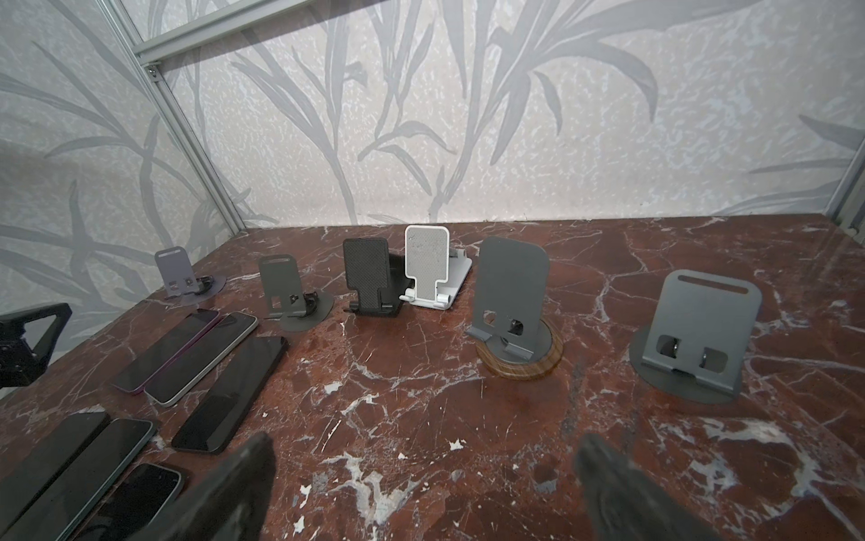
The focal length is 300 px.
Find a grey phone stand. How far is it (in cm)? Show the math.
Location: (686, 352)
Edges: (678, 396), (707, 273)
Apparent size = sqrt((707 - 678)^2 + (396 - 273)^2) = 126 px
Physical size: about 10.5 cm
Distance = focal length * physical size / apparent size = 300 * 10.5 / 126 = 25.0 cm
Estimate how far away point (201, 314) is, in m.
0.519
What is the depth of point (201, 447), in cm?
32.1
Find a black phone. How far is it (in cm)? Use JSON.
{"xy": [148, 489], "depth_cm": 29.7}
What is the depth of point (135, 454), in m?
0.334
